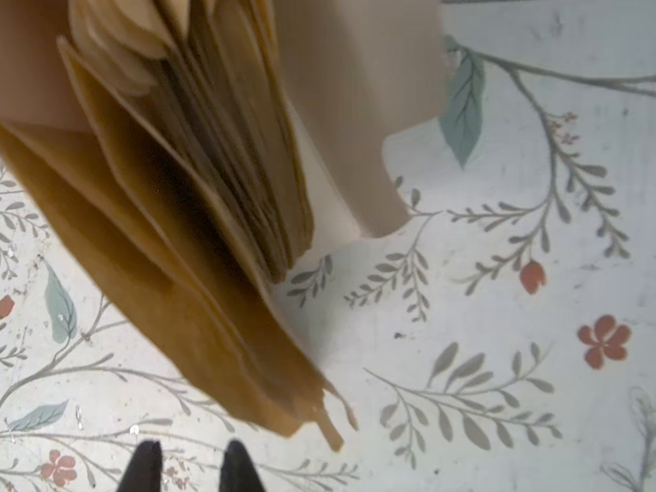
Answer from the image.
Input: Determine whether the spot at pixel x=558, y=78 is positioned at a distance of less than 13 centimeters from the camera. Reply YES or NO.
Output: NO
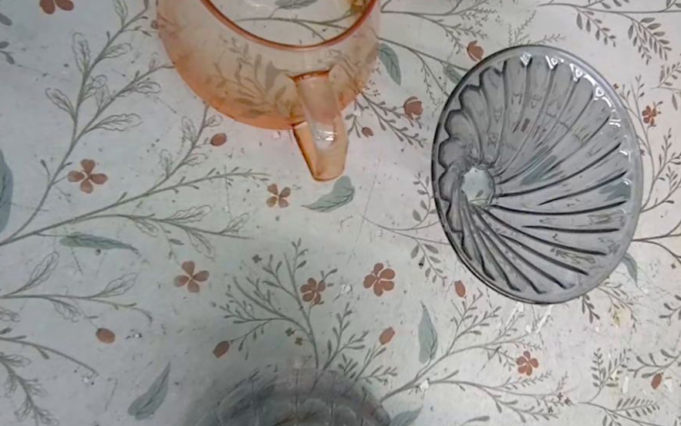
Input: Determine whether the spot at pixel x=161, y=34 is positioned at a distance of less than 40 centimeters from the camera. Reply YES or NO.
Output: YES
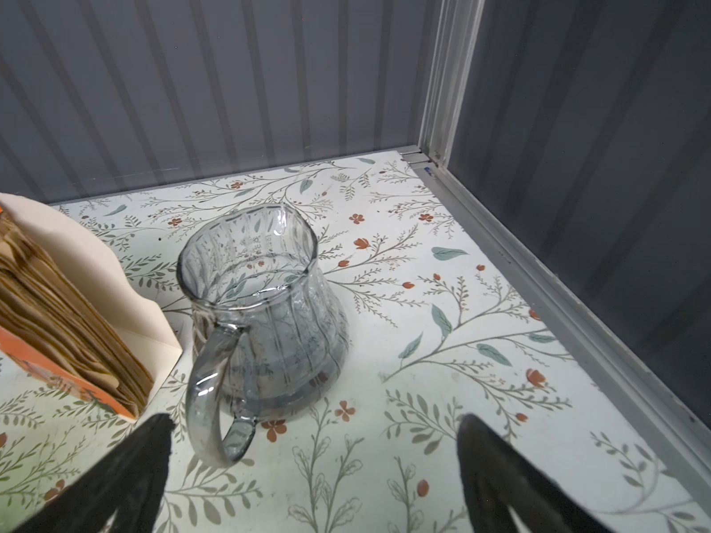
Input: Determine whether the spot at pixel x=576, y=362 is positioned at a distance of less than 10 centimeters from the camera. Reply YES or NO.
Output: NO
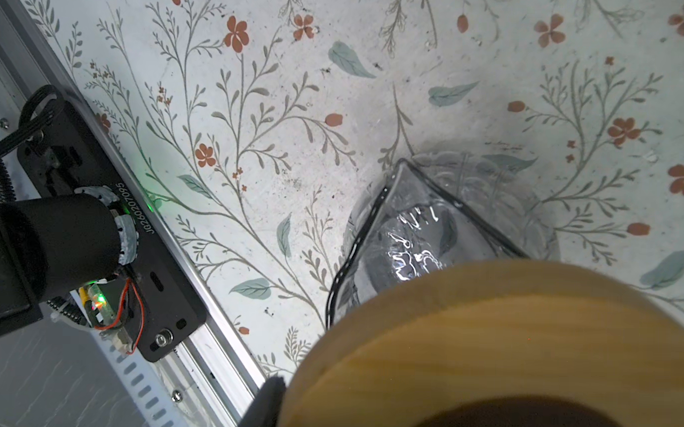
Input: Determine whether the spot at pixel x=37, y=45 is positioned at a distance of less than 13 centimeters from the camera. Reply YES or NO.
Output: NO
